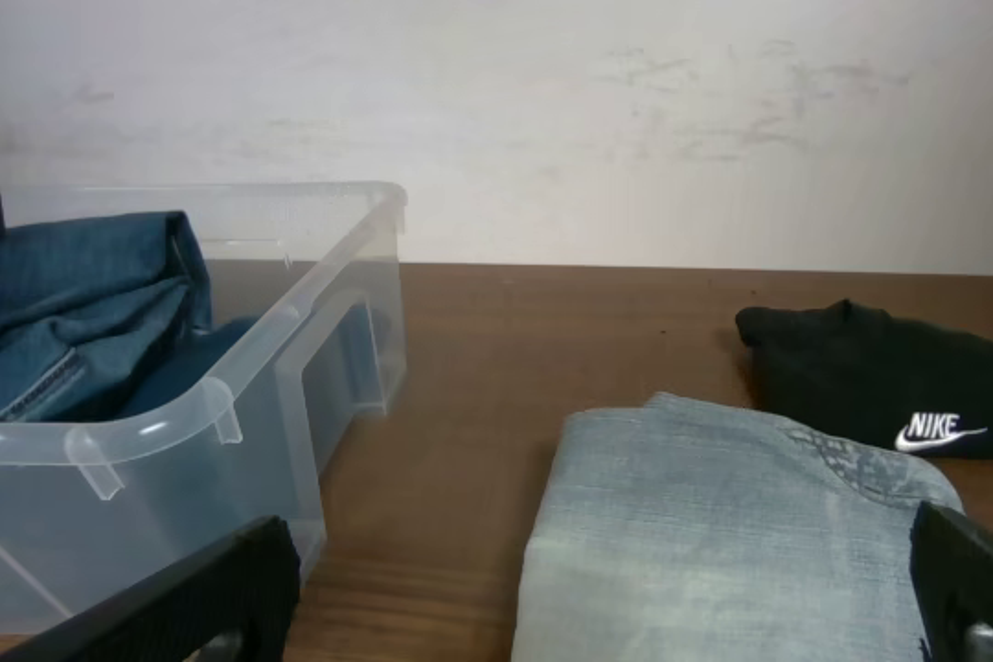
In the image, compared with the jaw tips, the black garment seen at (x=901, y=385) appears higher.
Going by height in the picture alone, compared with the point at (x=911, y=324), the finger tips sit lower.
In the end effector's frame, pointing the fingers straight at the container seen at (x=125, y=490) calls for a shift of 6.1 inches to the left and 2.5 inches down.
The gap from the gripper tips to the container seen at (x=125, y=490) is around 7.5 inches.
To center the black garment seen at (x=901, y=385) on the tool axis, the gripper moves 8.1 inches to the right and 4.7 inches down.
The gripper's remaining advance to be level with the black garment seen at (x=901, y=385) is 10.3 inches.
